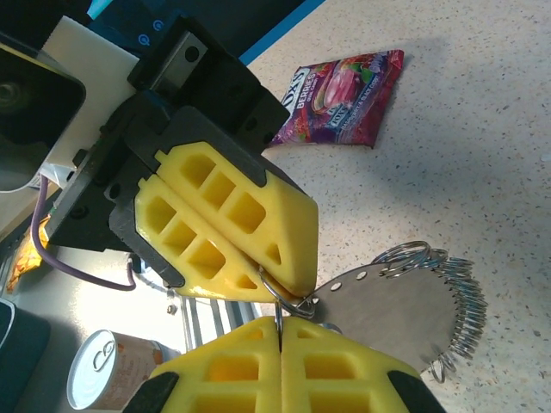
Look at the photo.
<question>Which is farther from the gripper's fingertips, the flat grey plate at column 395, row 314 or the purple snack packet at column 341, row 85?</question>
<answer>the purple snack packet</answer>
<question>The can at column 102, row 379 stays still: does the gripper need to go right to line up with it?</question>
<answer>nope</answer>
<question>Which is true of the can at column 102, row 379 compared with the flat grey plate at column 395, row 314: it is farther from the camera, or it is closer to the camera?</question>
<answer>farther</answer>
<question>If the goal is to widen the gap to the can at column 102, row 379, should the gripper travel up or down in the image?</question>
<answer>up</answer>
